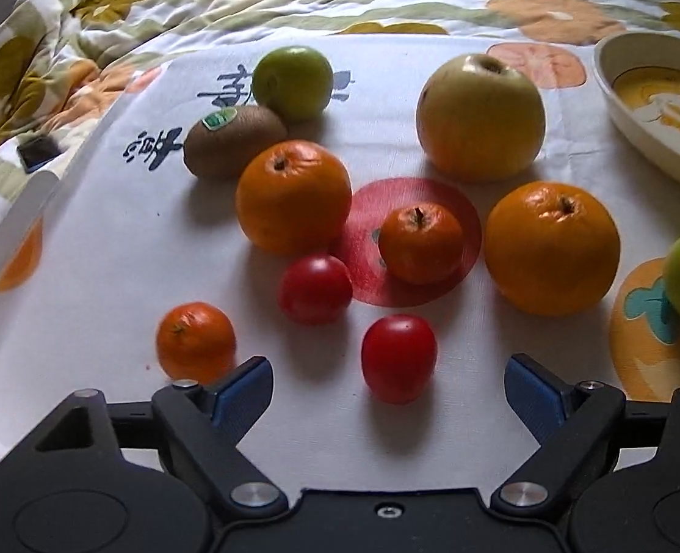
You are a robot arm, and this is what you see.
- point (530, 387) z-depth: 11.5 cm
- d(point (530, 387), point (626, 120)): 19.0 cm
- which farther point (622, 138) vs point (167, 549): point (622, 138)
- camera-nearest of point (626, 120) and point (460, 430): point (460, 430)
- depth reading for point (401, 440): 16.8 cm
